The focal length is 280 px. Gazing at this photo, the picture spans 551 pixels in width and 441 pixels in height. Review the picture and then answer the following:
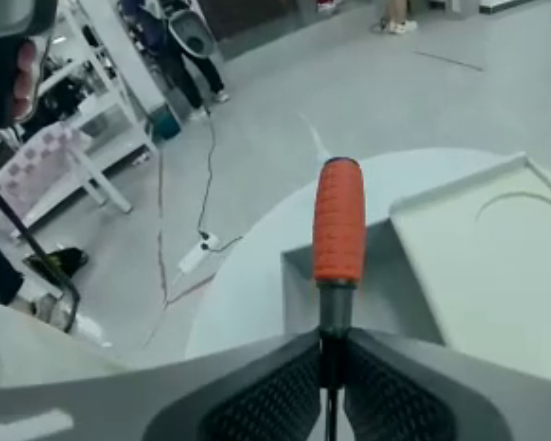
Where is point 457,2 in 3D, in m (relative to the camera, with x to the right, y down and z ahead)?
(1.805, -2.295, 2.103)

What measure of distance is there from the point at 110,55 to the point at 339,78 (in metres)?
2.083

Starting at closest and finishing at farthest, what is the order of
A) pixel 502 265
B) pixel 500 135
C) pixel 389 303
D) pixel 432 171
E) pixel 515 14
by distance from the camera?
pixel 502 265
pixel 389 303
pixel 432 171
pixel 500 135
pixel 515 14

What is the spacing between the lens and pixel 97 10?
2.030 meters

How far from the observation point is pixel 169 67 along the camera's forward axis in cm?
232.7

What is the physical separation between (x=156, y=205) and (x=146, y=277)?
585mm

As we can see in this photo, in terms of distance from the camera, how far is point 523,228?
17.0cm

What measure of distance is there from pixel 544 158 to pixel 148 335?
1.945 meters

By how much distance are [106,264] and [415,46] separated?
2900 mm

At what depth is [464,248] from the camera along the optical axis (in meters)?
0.184

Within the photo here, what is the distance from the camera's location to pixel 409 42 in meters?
2.157

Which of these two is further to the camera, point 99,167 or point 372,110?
point 99,167

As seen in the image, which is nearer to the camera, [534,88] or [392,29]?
[534,88]

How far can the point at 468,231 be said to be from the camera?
190 millimetres

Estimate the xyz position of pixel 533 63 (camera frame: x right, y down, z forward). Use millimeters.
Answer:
(1761, -1102, 1316)

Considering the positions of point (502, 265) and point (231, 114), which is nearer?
point (502, 265)

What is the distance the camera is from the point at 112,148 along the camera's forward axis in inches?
99.12

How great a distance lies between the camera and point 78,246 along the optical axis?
78.62 inches

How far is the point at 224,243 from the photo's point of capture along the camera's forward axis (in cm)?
140.6

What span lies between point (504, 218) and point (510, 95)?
1.742 m

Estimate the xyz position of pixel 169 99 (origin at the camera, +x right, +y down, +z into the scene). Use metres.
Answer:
(-1.138, -1.228, 2.841)

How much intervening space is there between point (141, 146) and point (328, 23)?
2338mm

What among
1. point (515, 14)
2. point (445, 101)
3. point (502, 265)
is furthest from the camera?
point (515, 14)
